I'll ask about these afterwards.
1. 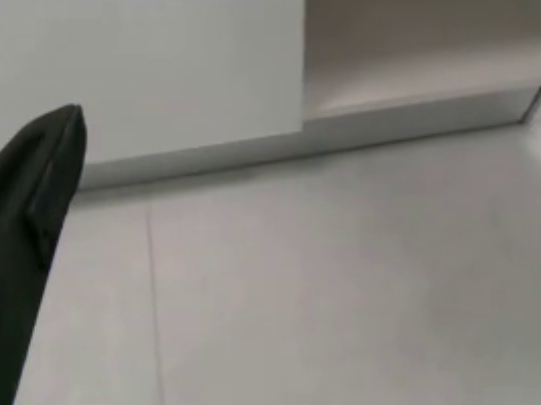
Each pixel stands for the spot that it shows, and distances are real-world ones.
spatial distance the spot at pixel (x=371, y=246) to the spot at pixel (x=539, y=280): 21.4 cm
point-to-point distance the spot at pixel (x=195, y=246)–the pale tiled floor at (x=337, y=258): 18.3 cm
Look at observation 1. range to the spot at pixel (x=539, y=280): 82.1 cm
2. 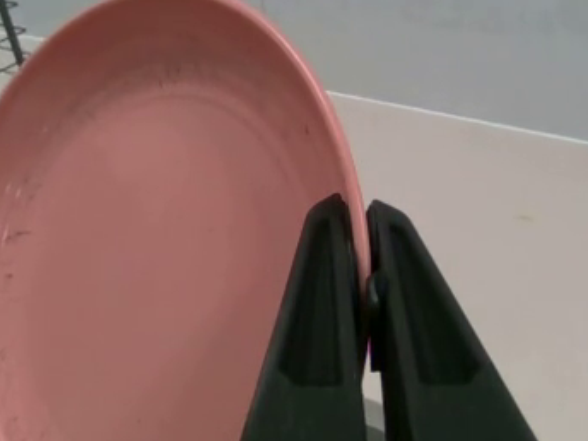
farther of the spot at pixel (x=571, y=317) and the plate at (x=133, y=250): the spot at pixel (x=571, y=317)
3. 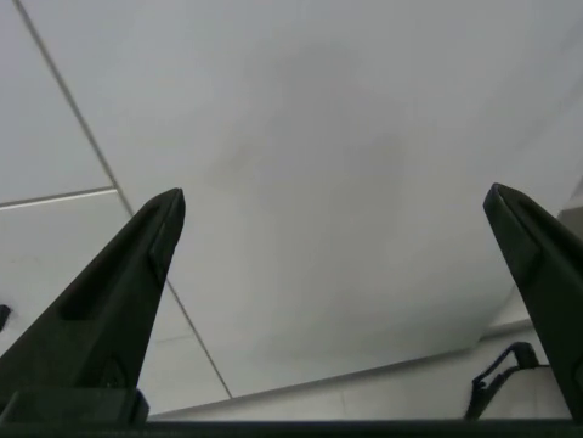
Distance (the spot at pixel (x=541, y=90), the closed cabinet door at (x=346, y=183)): 13.0 cm
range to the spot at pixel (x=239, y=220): 26.7 cm
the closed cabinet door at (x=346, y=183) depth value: 25.9 cm
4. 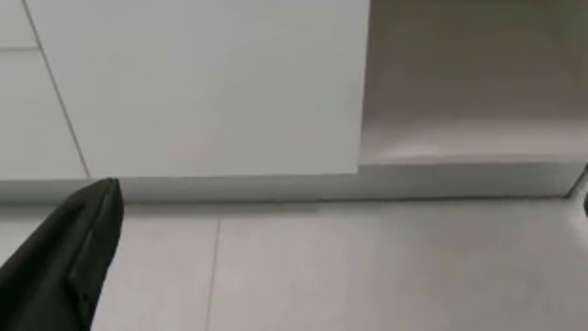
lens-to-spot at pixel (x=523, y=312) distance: 82.6 cm
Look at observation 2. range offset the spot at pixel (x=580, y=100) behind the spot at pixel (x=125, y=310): 58.9 cm
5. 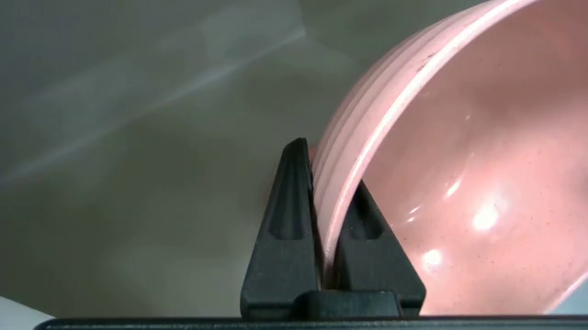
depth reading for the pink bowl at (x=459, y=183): 16.1 cm
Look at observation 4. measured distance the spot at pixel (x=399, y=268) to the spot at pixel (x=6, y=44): 58.9 cm
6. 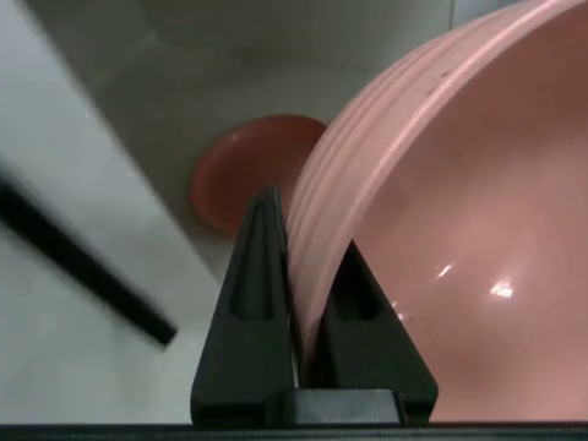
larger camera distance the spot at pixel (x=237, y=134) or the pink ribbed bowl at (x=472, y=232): the spot at pixel (x=237, y=134)
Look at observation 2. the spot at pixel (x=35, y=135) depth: 19.5 cm
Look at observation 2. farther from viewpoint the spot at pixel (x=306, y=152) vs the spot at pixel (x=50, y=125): the spot at pixel (x=50, y=125)
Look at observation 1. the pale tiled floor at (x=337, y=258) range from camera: 84.7 cm
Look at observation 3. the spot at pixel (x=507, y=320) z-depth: 61.4 cm
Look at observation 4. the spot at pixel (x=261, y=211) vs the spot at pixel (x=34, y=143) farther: the spot at pixel (x=261, y=211)
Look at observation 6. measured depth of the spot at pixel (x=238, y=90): 59.1 cm
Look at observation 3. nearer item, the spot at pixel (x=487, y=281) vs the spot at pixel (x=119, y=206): the spot at pixel (x=119, y=206)
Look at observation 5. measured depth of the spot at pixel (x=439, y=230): 16.2 cm
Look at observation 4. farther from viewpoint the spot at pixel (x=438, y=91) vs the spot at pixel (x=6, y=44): the spot at pixel (x=438, y=91)
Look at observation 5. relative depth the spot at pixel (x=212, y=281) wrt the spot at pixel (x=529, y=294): 15.9 cm
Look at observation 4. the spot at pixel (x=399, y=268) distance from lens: 88.9 cm
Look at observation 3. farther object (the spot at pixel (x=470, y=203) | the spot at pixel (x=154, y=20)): the spot at pixel (x=470, y=203)
